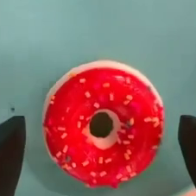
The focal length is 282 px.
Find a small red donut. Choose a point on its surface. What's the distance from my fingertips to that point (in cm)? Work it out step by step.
Where the fingertips would meet: at (109, 130), depth: about 10.9 cm
Small red donut: at (103, 135), depth: about 11.1 cm
Forward = object depth - fingertip depth = 11.1 - 10.9 = 0.2 cm
Right of the fingertips: about -0.2 cm
Down from the fingertips: about 0.2 cm
Total distance = sqrt(forward^2 + right^2 + down^2) = sqrt(0.2^2 + (-0.2)^2 + 0.2^2) = 0.3 cm
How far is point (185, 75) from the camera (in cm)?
12.0
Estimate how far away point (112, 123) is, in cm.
11.0
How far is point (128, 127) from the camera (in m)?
0.105
